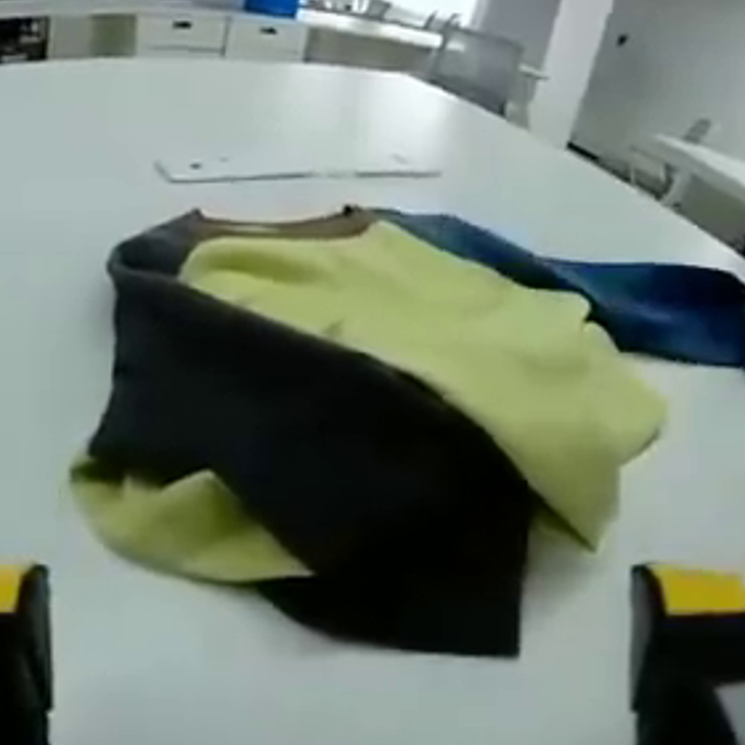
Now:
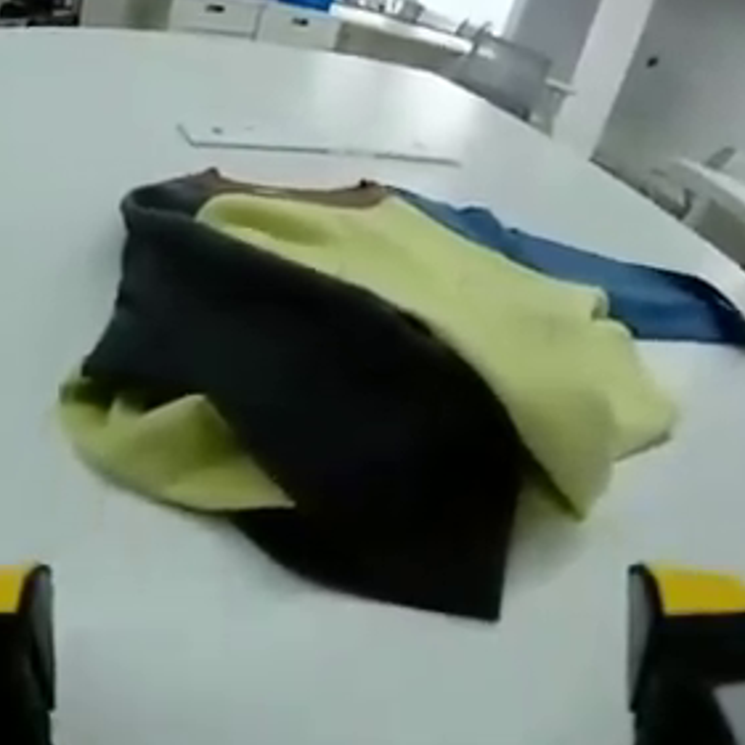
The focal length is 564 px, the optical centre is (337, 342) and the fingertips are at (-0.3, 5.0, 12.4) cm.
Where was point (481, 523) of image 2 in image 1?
[496, 564]
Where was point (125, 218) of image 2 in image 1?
[113, 279]
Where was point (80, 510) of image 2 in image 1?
[100, 583]
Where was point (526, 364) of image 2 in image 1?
[517, 388]
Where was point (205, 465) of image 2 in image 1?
[221, 538]
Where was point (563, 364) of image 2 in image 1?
[552, 382]
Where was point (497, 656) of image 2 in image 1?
[512, 692]
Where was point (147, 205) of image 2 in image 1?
[133, 265]
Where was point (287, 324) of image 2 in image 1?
[286, 390]
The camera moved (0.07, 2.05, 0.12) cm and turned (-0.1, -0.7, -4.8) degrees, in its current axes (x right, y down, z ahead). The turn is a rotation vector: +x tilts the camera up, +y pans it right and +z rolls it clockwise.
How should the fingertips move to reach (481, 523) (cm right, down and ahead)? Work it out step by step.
Match in image 1: (496, 564)
Lens distortion: too large to triangulate
Depth ≈ 17.9 cm
Right of the camera ≈ 4.9 cm
Down from the camera ≈ 6.1 cm
Offset = (right, down, depth) - fingertips = (4.9, 6.1, 17.9) - (-0.3, 5.0, 12.4) = (5.2, 1.1, 5.5) cm
Between the fingers? no
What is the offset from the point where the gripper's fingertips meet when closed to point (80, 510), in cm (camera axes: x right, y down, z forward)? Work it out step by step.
Match in image 1: (100, 583)
Lens distortion: too large to triangulate
Depth ≈ 15.8 cm
Right of the camera ≈ -8.1 cm
Down from the camera ≈ 5.3 cm
Offset = (right, down, depth) - fingertips = (-8.1, 5.3, 15.8) - (-0.3, 5.0, 12.4) = (-7.8, 0.3, 3.4) cm
Between the fingers? no
